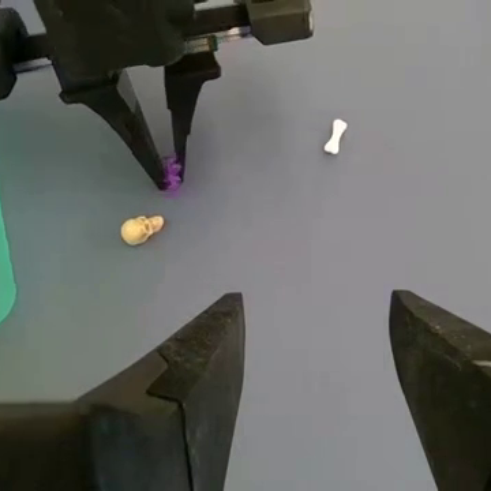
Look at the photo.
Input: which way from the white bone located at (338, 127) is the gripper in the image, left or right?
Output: left
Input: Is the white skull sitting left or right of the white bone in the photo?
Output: left
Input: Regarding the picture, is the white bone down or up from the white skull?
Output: up
